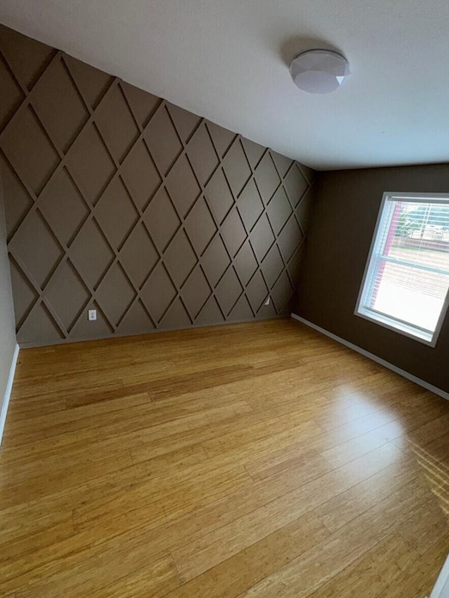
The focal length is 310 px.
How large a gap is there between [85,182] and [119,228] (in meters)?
0.50

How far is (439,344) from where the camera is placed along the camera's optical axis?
3.00 m

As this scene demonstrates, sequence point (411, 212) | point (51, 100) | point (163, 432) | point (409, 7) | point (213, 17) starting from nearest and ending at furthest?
point (409, 7)
point (213, 17)
point (163, 432)
point (51, 100)
point (411, 212)

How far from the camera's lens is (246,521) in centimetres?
162

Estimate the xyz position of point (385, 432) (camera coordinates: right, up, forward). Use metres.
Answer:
(1.21, -1.00, 2.42)

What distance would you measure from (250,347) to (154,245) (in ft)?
5.05

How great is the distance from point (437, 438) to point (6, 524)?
2.78 metres

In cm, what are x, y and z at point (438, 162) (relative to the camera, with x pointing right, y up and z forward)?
(197, 126, 290)

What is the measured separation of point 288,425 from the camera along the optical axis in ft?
7.67

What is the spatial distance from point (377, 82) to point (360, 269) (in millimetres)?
2153

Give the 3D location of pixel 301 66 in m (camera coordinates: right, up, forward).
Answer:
(0.44, 1.34, 1.78)

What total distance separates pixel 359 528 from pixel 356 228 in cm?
299

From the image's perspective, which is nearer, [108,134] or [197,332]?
[108,134]

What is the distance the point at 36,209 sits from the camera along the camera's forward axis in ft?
8.73

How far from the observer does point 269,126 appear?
301 cm

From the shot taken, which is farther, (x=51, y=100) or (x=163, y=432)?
(x=51, y=100)

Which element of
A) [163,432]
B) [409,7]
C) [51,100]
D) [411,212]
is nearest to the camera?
[409,7]

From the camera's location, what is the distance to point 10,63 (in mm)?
2319

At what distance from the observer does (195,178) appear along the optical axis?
3316 millimetres

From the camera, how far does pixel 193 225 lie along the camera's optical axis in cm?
345

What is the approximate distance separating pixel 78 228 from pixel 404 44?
2688mm

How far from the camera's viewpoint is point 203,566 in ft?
4.58

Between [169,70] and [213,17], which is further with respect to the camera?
[169,70]
